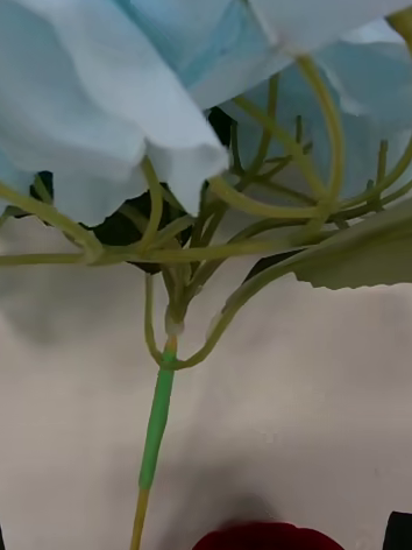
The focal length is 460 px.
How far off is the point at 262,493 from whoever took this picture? approximately 156 mm
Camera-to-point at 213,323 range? approximately 143 mm
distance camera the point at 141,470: approximately 153 mm
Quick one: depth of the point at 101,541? approximately 158 mm
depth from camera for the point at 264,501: approximately 157 mm
